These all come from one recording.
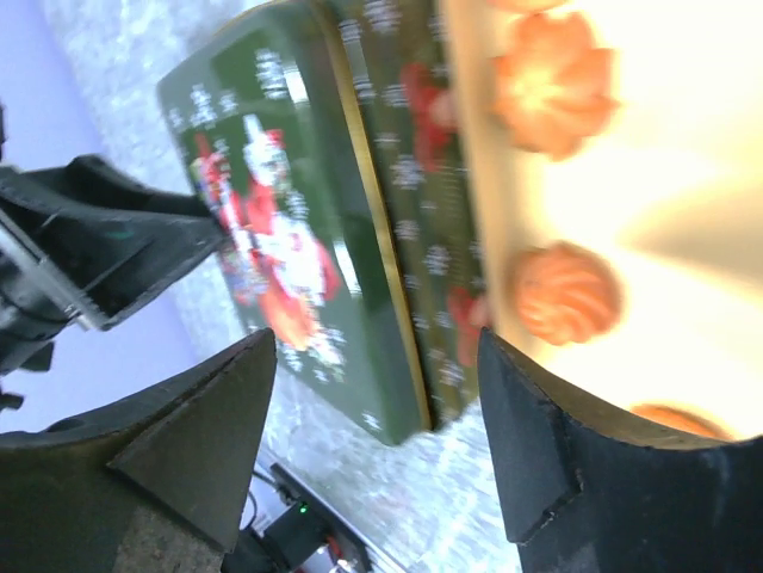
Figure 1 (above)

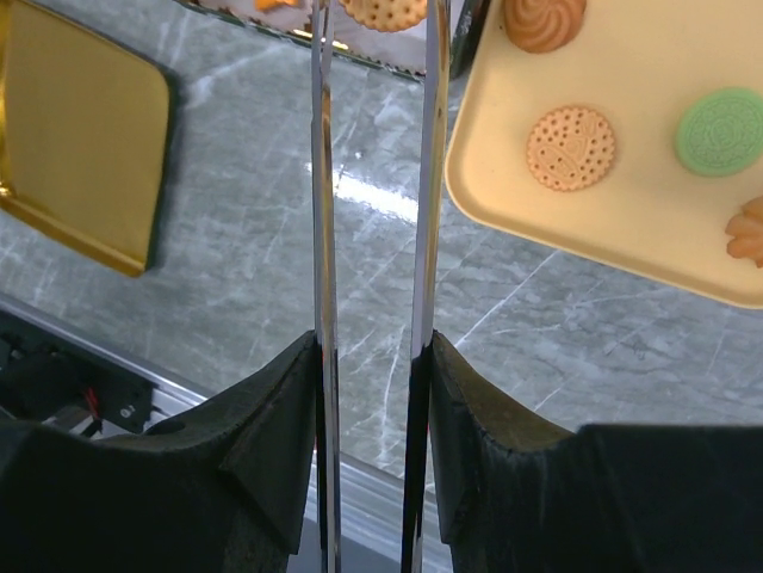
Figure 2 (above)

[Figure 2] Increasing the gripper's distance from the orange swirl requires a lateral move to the left.
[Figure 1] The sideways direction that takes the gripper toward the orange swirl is right.
